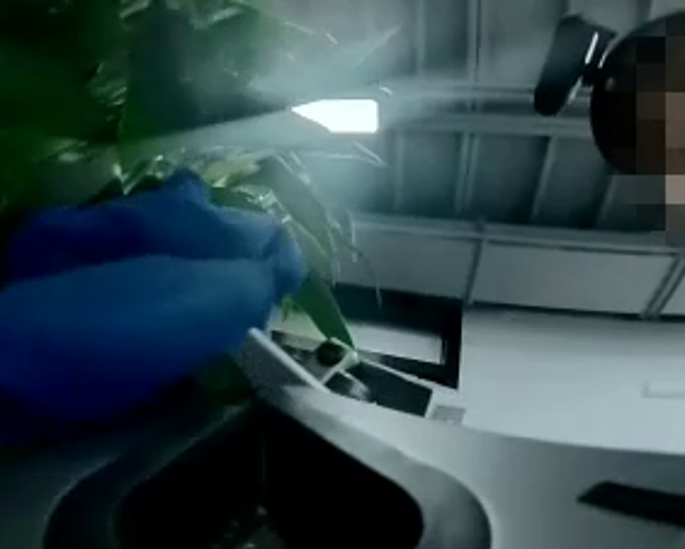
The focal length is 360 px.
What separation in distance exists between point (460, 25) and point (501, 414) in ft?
7.186

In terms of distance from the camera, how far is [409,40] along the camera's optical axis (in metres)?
1.743

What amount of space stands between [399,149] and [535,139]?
31.88 inches

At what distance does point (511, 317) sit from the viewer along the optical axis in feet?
8.973

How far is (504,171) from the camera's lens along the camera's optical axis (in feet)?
7.213

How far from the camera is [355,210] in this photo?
2.631m

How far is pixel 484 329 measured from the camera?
269.6cm

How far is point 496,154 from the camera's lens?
2.128 m

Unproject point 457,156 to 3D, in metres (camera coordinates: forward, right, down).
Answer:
(2.181, 0.723, -0.694)

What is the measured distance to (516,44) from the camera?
1.643m

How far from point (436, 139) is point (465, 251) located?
2.309ft

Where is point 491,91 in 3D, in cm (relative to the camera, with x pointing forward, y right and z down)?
(181.2, 84.2, -94.2)

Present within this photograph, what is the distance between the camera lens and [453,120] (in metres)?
1.957

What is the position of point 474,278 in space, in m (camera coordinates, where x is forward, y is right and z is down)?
(2.441, 0.862, 0.037)

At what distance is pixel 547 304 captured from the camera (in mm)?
2469

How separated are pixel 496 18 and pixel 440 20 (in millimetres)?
286

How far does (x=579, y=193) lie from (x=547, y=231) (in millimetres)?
322

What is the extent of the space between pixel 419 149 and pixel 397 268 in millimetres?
800
